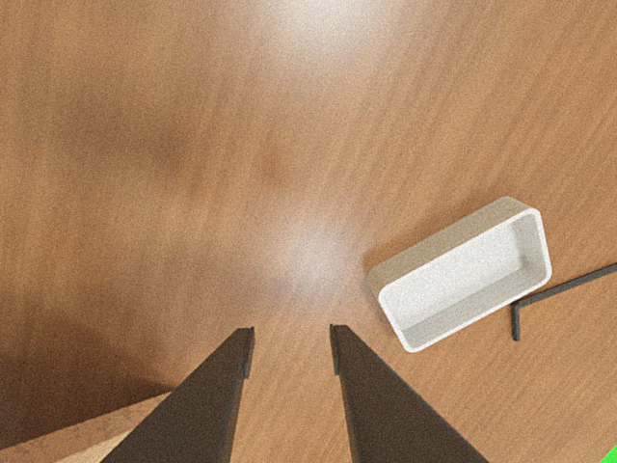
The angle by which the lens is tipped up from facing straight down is 27 degrees.
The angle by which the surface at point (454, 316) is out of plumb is 0 degrees.
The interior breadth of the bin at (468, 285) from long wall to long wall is 4.4 centimetres.
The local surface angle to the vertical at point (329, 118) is 90 degrees.
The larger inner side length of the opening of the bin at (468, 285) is 8.0 centimetres.
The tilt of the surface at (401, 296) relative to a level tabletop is 0 degrees.
